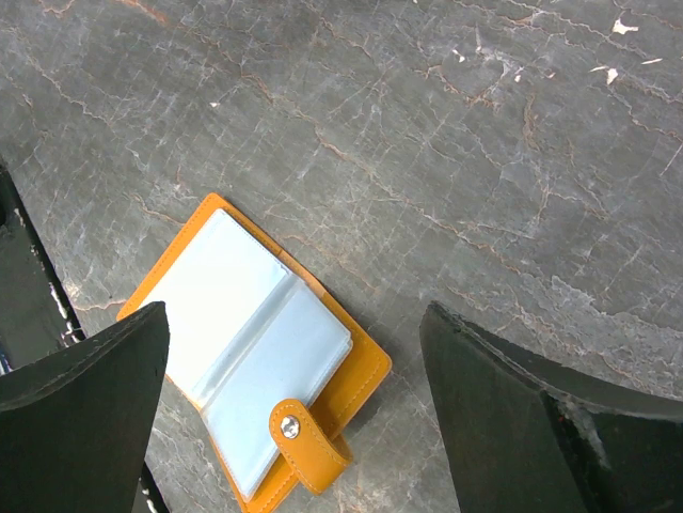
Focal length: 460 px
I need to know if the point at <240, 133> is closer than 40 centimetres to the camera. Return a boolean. True
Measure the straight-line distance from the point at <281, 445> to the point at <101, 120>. roughly 25.8 centimetres
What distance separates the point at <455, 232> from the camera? 24.6 centimetres from the camera.
